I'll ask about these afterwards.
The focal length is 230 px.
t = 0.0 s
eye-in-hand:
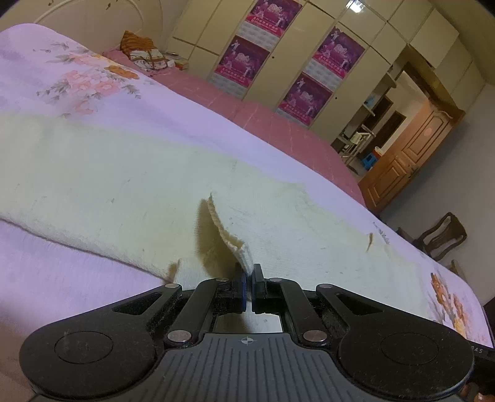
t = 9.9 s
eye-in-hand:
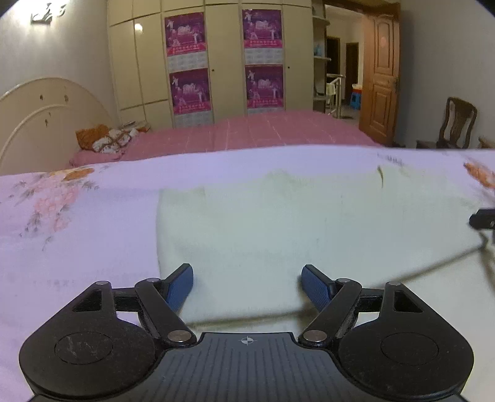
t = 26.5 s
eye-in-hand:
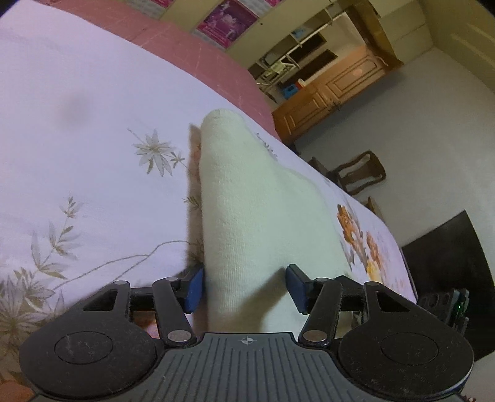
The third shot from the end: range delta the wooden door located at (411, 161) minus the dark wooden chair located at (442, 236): 1.9 ft.
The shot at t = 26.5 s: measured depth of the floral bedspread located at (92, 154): 0.4 ft.
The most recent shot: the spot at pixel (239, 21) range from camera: 5.2 ft.
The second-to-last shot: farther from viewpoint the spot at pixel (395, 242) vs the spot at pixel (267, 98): The spot at pixel (267, 98).
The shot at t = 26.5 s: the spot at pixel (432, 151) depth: 5.6 ft.
